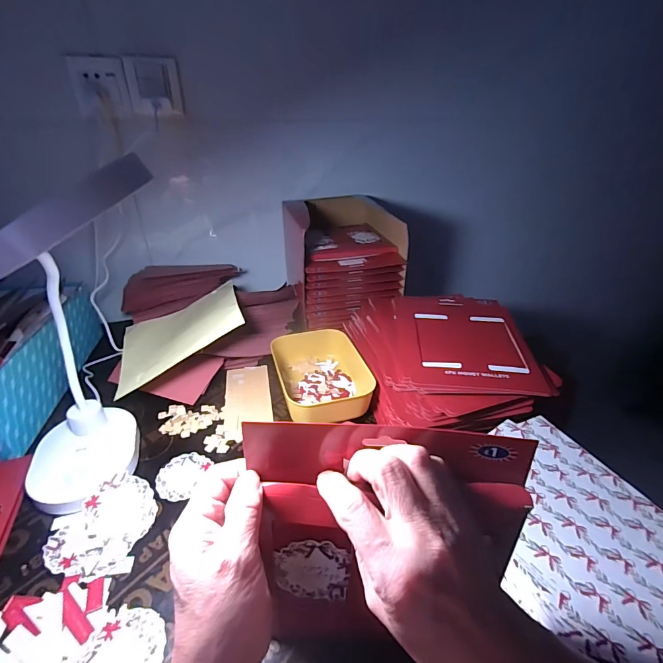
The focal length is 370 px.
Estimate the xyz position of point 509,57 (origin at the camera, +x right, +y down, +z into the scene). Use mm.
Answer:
(470, -725, 972)

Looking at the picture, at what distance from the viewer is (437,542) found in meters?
0.194

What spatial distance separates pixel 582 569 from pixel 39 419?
697mm

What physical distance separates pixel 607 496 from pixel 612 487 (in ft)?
0.052

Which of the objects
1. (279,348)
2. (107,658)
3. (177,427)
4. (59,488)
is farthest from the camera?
(279,348)

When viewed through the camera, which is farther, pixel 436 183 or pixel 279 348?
pixel 436 183

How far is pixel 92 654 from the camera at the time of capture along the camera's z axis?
1.042 feet

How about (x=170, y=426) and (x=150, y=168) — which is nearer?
(x=170, y=426)

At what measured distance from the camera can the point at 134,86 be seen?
653 mm

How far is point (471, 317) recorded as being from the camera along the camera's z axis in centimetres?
66.0

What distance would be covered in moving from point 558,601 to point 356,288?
1.792 feet

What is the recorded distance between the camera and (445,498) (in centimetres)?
21.8

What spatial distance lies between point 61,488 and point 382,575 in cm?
44.0

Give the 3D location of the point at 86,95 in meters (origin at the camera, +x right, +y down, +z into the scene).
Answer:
(-0.432, -0.416, 0.648)

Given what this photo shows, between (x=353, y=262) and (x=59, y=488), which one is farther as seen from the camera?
(x=353, y=262)

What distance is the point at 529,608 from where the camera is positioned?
336 mm

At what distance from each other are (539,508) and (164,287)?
2.335 feet

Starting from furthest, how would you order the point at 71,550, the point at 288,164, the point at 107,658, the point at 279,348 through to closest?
1. the point at 288,164
2. the point at 279,348
3. the point at 71,550
4. the point at 107,658

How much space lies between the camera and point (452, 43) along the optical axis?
99.2 centimetres

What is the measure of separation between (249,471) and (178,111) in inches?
28.22

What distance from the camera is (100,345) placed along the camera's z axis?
733 millimetres

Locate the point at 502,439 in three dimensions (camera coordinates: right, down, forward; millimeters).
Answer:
(111, 70, 240)

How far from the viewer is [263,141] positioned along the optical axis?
0.804 m
